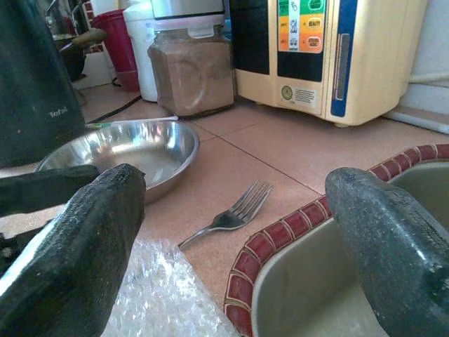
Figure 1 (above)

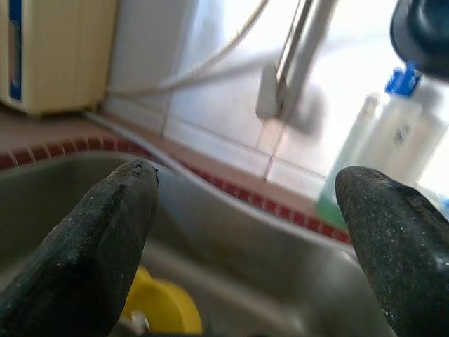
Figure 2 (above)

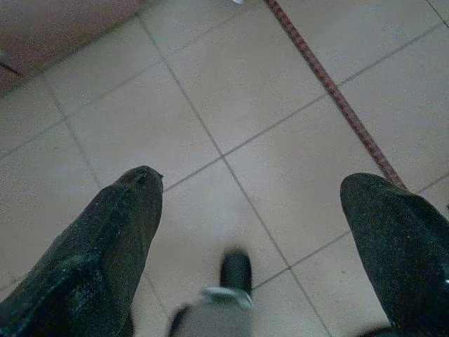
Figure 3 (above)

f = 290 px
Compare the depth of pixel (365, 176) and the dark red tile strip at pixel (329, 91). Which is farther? the dark red tile strip at pixel (329, 91)
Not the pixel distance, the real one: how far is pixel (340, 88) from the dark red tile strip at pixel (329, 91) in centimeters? 2.9 centimetres
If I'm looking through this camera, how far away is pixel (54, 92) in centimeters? 74.2 centimetres
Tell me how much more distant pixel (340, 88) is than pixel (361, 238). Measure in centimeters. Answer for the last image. 61.0 centimetres
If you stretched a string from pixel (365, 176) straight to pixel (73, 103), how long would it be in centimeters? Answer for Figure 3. 79.8 centimetres
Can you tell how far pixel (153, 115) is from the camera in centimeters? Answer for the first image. 50.1 centimetres
